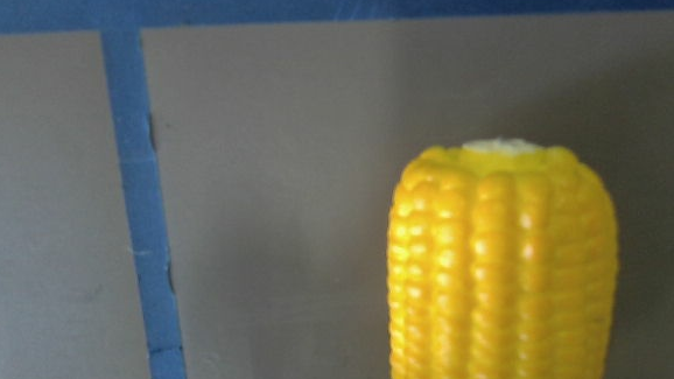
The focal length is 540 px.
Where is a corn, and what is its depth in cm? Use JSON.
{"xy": [503, 227], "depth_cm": 9.8}
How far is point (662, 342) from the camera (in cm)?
15.8
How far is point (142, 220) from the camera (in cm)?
14.6
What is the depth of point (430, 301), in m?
0.105
